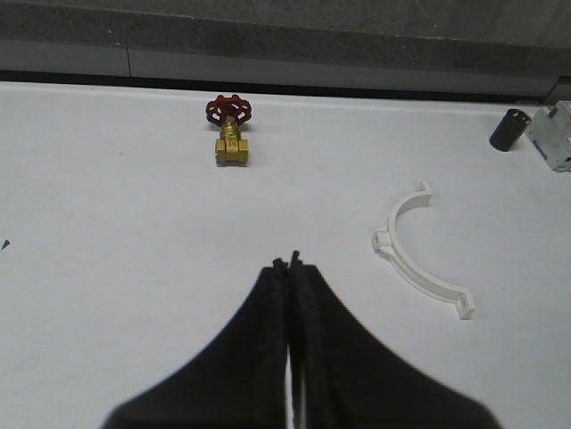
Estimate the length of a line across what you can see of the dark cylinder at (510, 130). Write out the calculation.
Physical size ≈ 2.8 cm
Edges: (500, 123), (519, 136)
Apparent size = sqrt((519 - 500)^2 + (136 - 123)^2) = 23 px
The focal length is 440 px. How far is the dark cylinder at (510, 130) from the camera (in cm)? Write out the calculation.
Distance = focal length * physical size / apparent size = 440 * 2.8 / 23 = 53.6 cm
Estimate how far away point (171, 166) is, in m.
0.466
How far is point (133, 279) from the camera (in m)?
0.371
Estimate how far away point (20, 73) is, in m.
0.518
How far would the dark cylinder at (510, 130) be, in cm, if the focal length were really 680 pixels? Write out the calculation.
Distance = focal length * physical size / apparent size = 680 * 2.8 / 23 = 82.8 cm
